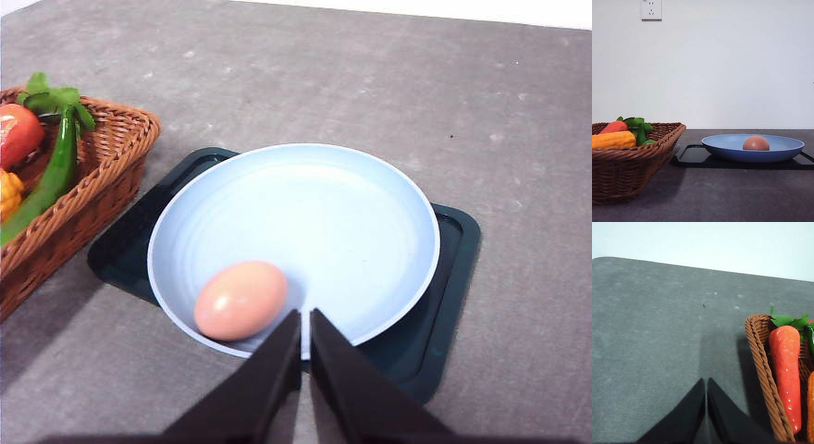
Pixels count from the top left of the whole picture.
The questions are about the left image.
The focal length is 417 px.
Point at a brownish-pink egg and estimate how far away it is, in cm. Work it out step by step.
Position in the image: (241, 300)
Edge pixels: (197, 323), (285, 279)
Apparent span = sqrt((285 - 197)^2 + (323 - 279)^2) = 98 px
True span: about 6.0 cm
Depth = focal length * true span / apparent span = 417 * 6.0 / 98 = 25.5 cm
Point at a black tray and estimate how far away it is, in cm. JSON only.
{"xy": [445, 304], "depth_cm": 26.9}
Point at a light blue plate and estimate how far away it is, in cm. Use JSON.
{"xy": [332, 222], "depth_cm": 32.3}
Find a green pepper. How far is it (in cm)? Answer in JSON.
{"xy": [50, 176], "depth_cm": 34.3}
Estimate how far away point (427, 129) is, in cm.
41.4
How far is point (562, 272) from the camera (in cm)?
28.7
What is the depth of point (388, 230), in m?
0.308
